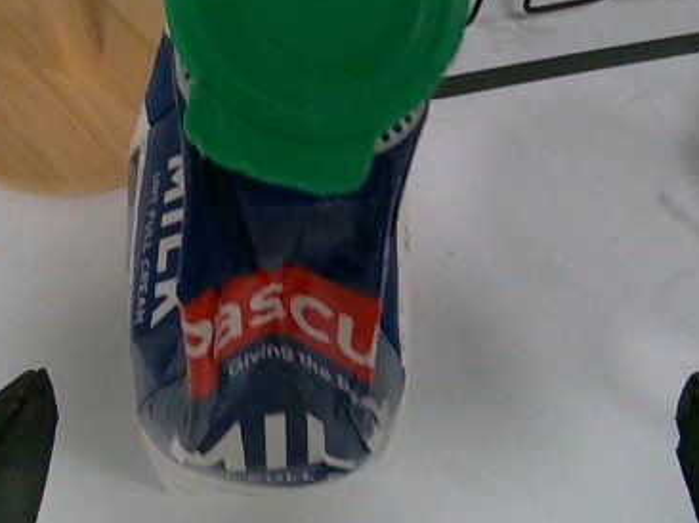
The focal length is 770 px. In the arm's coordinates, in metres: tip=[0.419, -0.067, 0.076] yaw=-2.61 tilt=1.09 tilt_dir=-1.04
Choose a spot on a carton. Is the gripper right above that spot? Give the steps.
Carton: at (283, 245)
Going straight down, the gripper lands at: (347, 384)
Error right in the image ≈ -0.010 m
Error up in the image ≈ 0.009 m
Image right, in the arm's axes = (cos(yaw), sin(yaw)) = (cos(-2.61), sin(-2.61)) = (-0.862, -0.507)
Image up, in the arm's axes = (-sin(yaw), cos(yaw)) = (0.507, -0.862)
Move = error right * image right + error up * image up = -0.010 * (-0.862, -0.507) + 0.009 * (0.507, -0.862) = (0.013, -0.003) m
Target = tip + move = (0.419, -0.067) + (0.013, -0.003) = (0.432, -0.070) m
Length of the move = sqrt(0.013^2 + (-0.003)^2) = 0.013 m
Lined up (within 0.02 m)? 0.013 < 0.02, so yes
